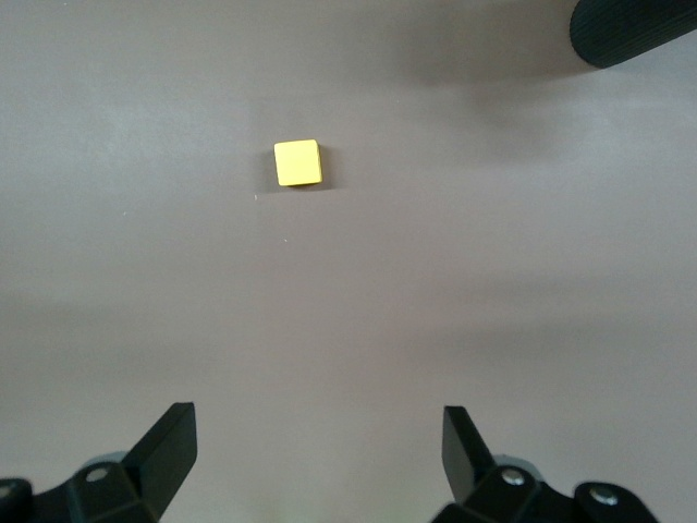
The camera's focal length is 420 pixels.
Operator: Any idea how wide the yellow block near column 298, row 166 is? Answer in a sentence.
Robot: The span of the yellow block near column 298, row 166 from edge to edge is 4.9 centimetres.
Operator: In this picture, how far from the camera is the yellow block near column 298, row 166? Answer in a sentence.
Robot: The depth of the yellow block near column 298, row 166 is 49.0 centimetres.
